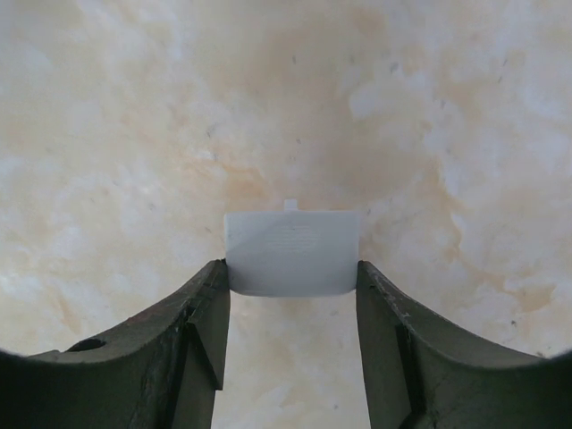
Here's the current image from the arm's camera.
- camera depth of the point at (141, 209): 188 millimetres
- camera depth of the point at (31, 254): 194 millimetres
- camera depth of the point at (223, 401): 209 millimetres
